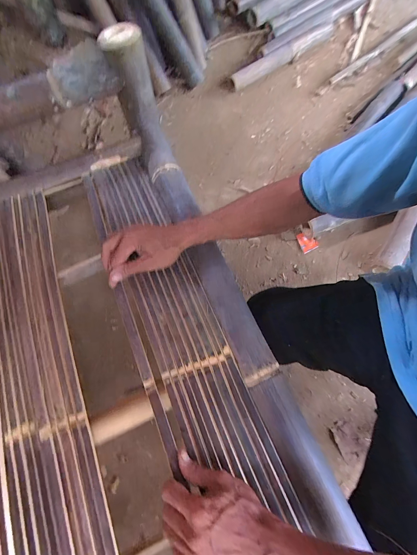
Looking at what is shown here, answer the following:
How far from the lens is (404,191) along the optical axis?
303mm

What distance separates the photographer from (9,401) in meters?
0.391

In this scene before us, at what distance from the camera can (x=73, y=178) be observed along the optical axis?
1.839 feet

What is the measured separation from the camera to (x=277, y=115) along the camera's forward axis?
105.8cm

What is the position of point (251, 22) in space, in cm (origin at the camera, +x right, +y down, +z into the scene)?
(19.6, -118.0, 120.2)

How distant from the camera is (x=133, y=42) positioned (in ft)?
1.447

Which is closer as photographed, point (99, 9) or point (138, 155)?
point (138, 155)

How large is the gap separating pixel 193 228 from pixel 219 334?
6.92 inches

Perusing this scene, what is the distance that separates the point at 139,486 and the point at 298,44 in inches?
68.59

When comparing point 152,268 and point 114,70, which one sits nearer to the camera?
point 152,268

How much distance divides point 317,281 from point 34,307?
0.745 metres

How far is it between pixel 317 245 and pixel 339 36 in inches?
44.54

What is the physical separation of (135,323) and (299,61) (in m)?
1.392

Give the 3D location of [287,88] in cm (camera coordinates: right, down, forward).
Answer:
(34.6, -82.6, 113.4)

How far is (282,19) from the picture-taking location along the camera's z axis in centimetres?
119.9

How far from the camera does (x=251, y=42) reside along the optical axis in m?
1.225

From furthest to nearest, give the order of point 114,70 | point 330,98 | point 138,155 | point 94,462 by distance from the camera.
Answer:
point 330,98, point 138,155, point 114,70, point 94,462

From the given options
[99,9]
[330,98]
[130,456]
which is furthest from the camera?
[330,98]

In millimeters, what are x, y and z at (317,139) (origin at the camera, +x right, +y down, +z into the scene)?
(418, -530, 996)

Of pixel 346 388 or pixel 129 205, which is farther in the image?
pixel 346 388

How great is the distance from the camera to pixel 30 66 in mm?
1063

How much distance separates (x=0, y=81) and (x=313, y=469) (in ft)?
5.033

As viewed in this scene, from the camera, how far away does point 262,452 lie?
1.201 ft
